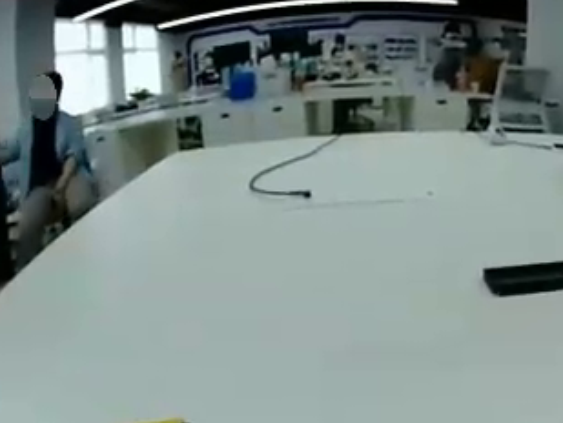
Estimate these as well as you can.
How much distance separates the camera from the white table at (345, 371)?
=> Depth: 27.3 cm.
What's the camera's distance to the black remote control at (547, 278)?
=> Roughly 31.0 cm from the viewpoint.
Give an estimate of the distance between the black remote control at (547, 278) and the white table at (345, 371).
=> Somewhere around 22.4 cm.
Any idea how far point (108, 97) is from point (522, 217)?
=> Somewhere around 500.8 cm.
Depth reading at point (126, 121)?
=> It's roughly 298.4 cm from the lens.
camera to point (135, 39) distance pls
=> About 494.6 cm from the camera.
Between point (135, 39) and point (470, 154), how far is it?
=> I'd say 544.5 cm.
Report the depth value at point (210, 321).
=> It's roughly 36.1 cm from the lens.
